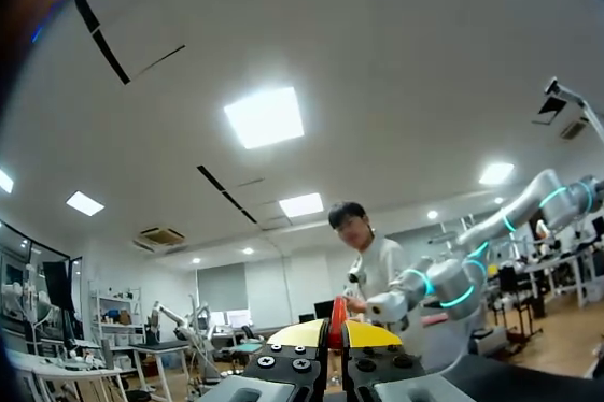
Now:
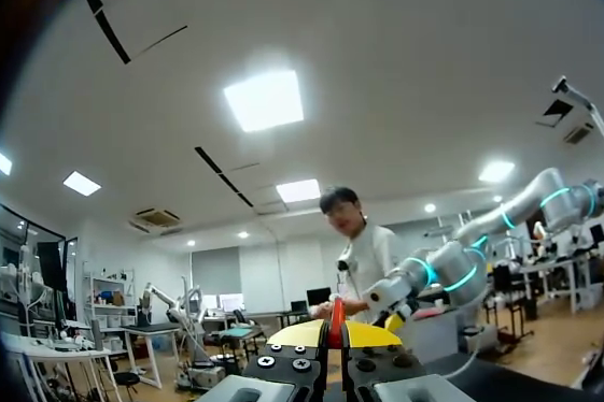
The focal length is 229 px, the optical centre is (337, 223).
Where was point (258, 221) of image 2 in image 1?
[263, 237]
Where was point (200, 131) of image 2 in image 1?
[202, 150]
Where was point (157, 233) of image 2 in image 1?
[162, 252]
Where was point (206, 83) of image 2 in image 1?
[206, 102]
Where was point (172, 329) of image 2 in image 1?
[181, 347]
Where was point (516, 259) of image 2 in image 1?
[520, 259]
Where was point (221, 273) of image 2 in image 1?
[227, 290]
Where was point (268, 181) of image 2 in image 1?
[271, 196]
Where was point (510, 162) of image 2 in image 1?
[510, 163]
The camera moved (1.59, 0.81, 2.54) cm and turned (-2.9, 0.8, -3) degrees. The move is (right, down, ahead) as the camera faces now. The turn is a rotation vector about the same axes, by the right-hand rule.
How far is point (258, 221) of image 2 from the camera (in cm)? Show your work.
Match in image 1: (263, 237)
Lens distortion: small
Without the rotation = (263, 237) rotated by (2.9, -0.8, 3) degrees = (259, 221)
Parallax in x = 259 - 258 = 1 px, too small to triangulate
Estimated depth: about 414.8 cm
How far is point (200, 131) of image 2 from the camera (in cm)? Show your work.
Match in image 1: (202, 150)
Lens distortion: too large to triangulate
Estimated depth: about 178.0 cm
